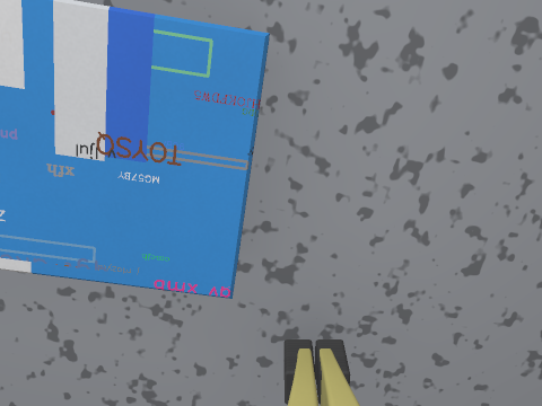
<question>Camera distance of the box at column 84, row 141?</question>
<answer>~0.094 m</answer>
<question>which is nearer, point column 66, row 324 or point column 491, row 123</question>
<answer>point column 491, row 123</answer>
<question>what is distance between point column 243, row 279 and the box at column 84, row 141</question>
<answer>~0.063 m</answer>
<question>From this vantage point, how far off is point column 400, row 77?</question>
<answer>~0.113 m</answer>
